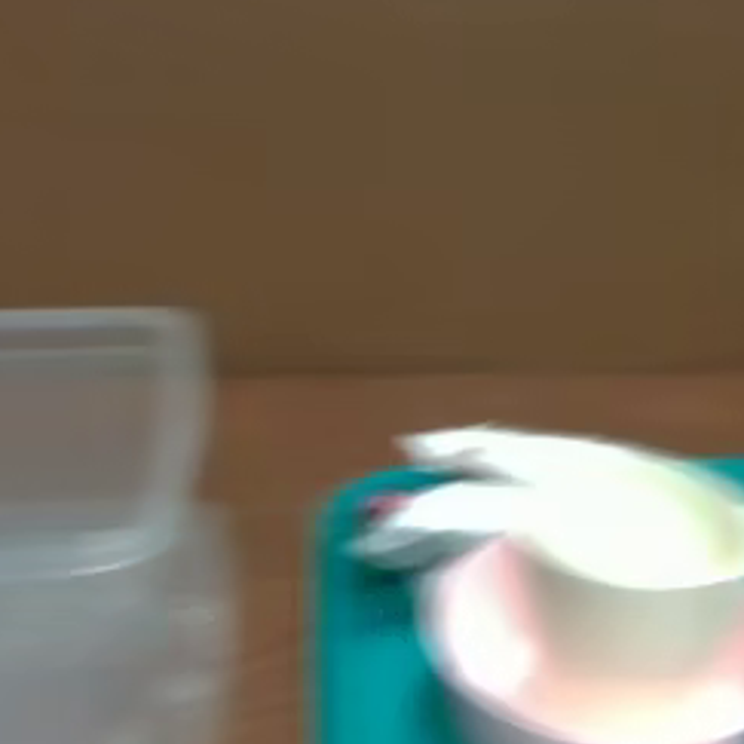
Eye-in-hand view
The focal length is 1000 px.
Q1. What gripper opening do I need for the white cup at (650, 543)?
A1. Maybe 7 cm.

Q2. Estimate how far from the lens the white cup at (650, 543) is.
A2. 32 cm or so.

